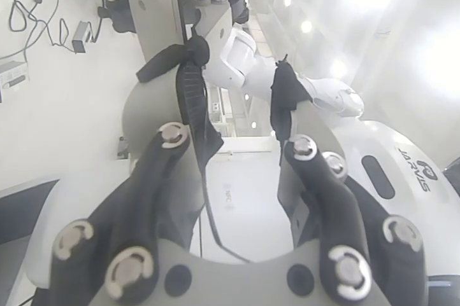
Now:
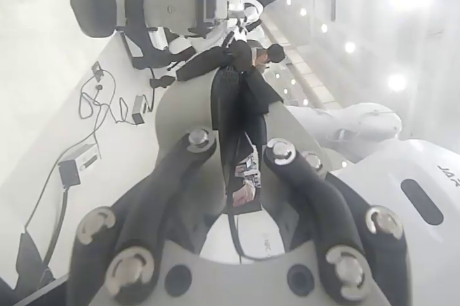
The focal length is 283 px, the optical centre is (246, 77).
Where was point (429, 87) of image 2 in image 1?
[364, 79]
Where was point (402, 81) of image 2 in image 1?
[343, 70]
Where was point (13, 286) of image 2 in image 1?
out of view
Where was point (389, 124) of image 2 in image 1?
[357, 104]
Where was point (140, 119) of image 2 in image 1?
[81, 48]
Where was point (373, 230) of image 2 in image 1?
on the gripper
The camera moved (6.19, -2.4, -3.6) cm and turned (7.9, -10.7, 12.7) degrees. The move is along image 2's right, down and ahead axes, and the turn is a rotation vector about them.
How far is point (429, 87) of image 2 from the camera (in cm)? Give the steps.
Same point in image 1: (364, 79)
Lens distortion: small
Corrected for the turn = (364, 79) rotated by (-7.9, 10.7, -12.7) degrees = (434, 85)
Disparity in x = 434 - 429 = 5 px, too small to triangulate
Depth ≈ 445.5 cm
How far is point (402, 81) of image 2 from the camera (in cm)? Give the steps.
Same point in image 1: (343, 70)
Lens distortion: small
Corrected for the turn = (343, 70) rotated by (-7.9, 10.7, -12.7) degrees = (407, 81)
Disparity in x = 407 - 402 = 5 px, too small to triangulate
Depth ≈ 483.5 cm
